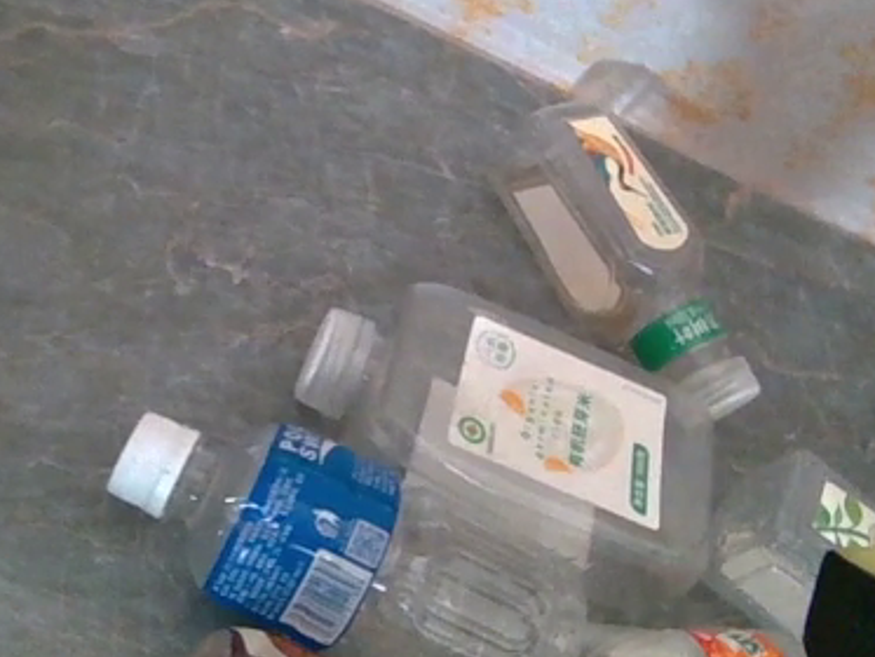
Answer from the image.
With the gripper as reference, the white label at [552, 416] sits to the right.
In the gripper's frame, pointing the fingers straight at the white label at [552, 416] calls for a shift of 8 centimeters right and 14 centimeters down.
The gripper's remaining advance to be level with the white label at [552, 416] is 22 centimeters.
